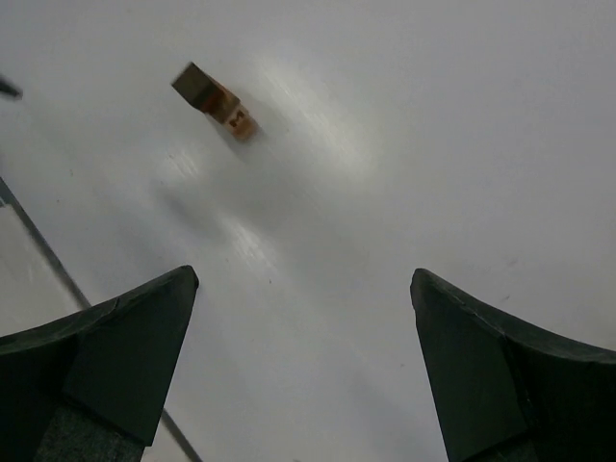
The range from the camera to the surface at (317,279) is 0.407 metres.
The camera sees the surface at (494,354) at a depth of 0.080 metres.
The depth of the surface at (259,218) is 0.423 metres.
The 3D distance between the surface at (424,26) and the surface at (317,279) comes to 0.291 metres.
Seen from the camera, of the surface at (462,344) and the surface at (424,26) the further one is the surface at (424,26).
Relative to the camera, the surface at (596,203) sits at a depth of 0.358 metres.
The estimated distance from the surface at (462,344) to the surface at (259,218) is 0.343 metres.
